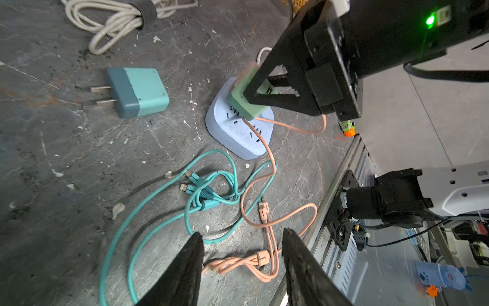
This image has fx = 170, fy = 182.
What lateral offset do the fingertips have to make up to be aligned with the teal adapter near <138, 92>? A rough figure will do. left: 0.10 meters
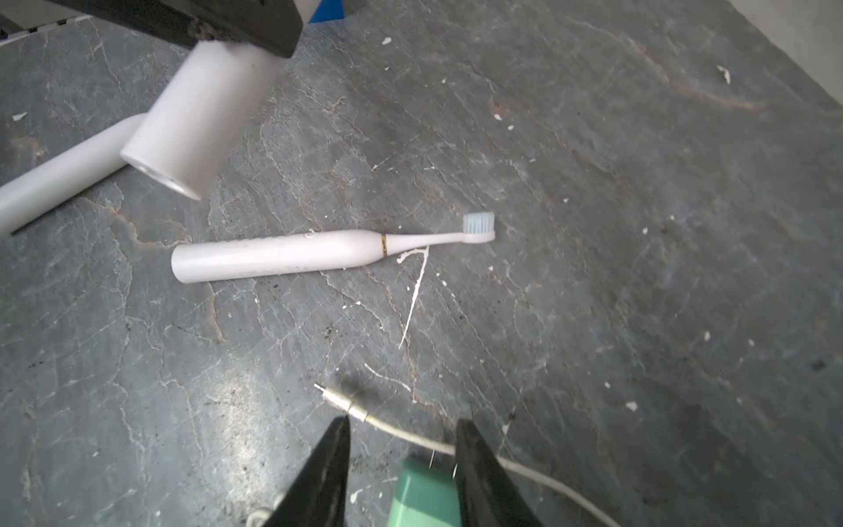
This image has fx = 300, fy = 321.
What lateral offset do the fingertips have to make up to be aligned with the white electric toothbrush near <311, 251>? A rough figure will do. left: 0.06 meters
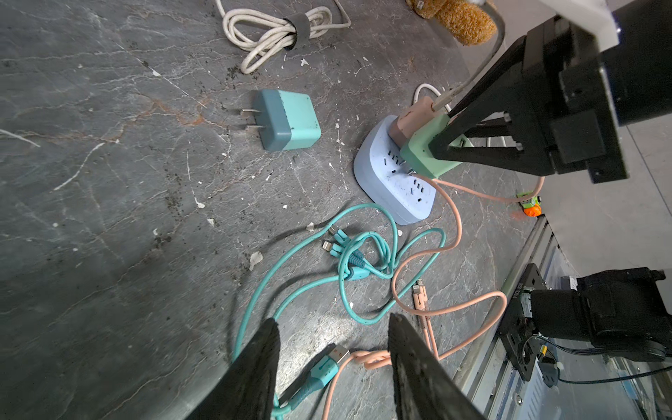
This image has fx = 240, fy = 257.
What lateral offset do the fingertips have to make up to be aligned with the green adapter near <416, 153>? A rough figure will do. right: 0.07 meters
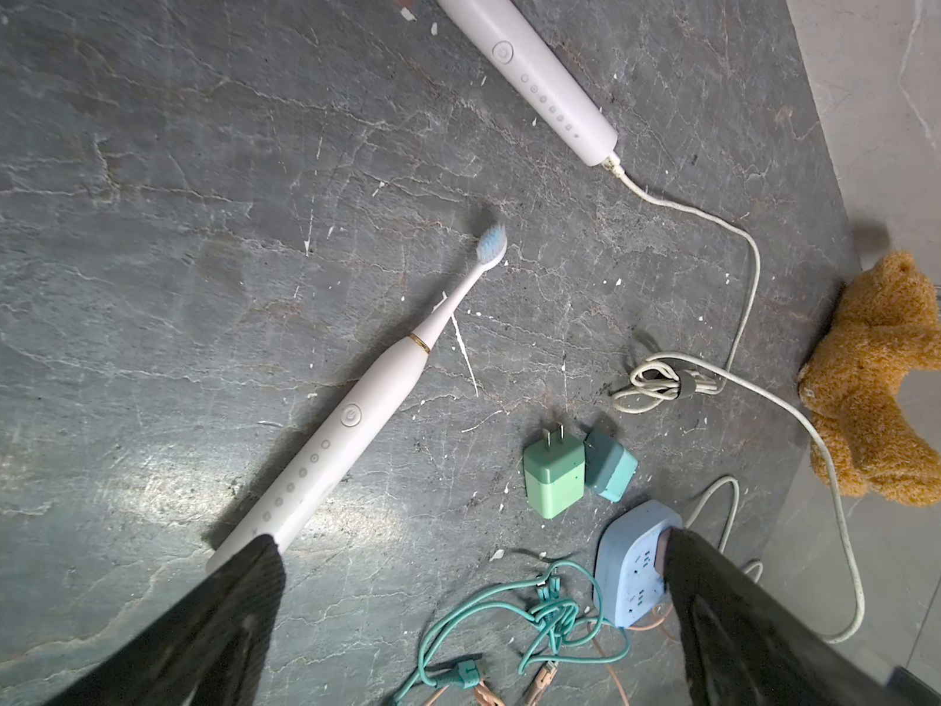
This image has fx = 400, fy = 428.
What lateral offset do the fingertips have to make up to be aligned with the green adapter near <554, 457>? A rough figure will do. right: 0.05 meters
